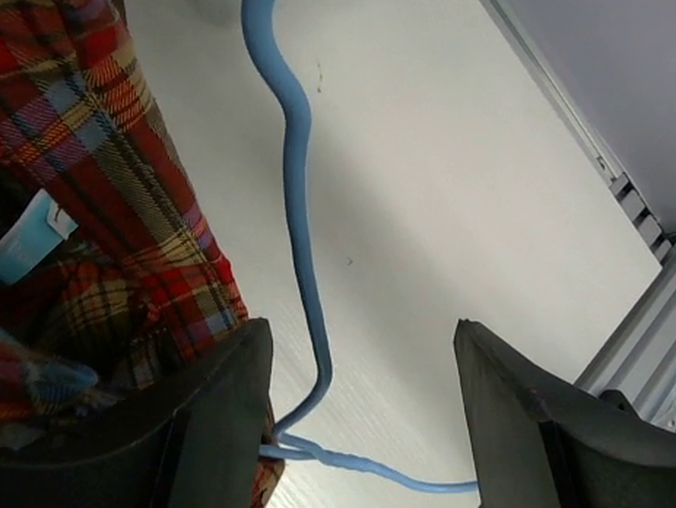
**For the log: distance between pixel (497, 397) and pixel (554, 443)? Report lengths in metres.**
Approx. 0.033 m.

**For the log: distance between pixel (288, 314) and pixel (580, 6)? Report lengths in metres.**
Approx. 0.382 m.

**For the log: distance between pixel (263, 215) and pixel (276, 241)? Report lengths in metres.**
Approx. 0.019 m.

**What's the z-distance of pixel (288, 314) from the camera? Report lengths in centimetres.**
Approx. 36.2 cm.

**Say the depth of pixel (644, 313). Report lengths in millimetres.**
Approx. 481 mm.

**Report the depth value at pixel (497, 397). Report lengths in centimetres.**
Approx. 10.9 cm.

